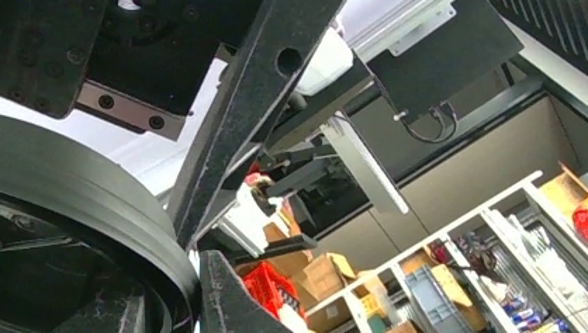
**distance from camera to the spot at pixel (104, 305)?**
Maybe 9.8 centimeters.

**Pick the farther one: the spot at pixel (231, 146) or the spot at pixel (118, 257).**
I think the spot at pixel (231, 146).

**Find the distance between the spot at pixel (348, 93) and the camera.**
55.5 centimeters from the camera.

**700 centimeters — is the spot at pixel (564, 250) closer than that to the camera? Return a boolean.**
True

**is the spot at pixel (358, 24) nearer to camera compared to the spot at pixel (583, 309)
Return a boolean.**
True

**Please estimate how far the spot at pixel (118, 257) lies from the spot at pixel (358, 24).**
About 87.9 centimeters apart.

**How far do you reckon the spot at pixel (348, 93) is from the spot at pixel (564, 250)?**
About 387.0 centimeters, straight-line.

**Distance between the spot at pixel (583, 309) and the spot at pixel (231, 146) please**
Around 403.7 centimeters.

